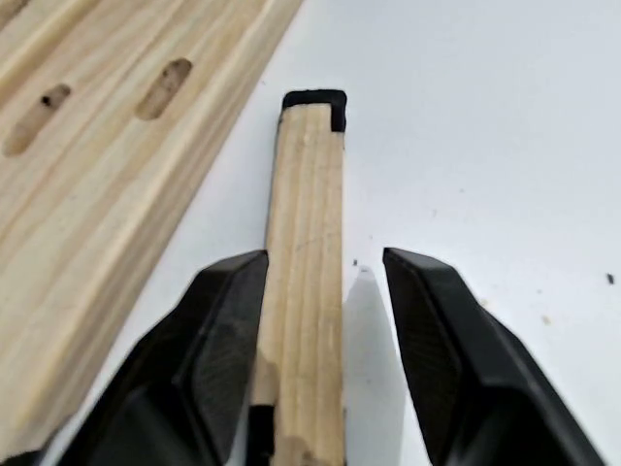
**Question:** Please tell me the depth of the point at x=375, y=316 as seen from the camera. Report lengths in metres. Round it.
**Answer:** 0.10 metres.

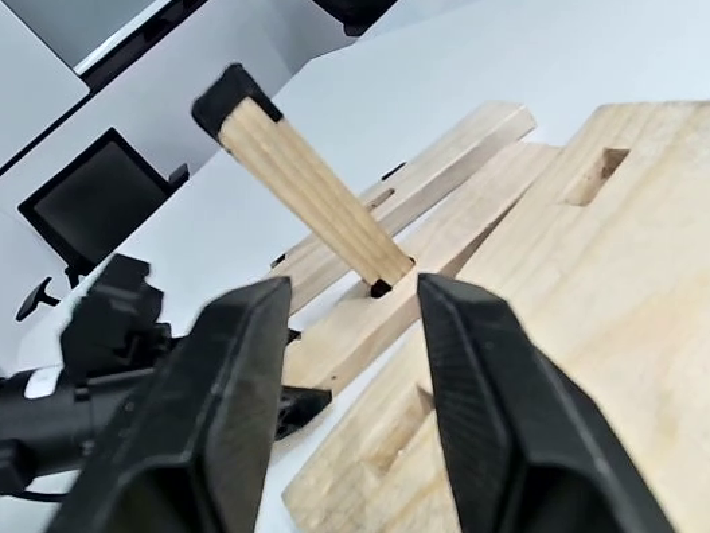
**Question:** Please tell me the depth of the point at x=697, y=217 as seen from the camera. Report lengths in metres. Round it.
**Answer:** 0.15 metres.

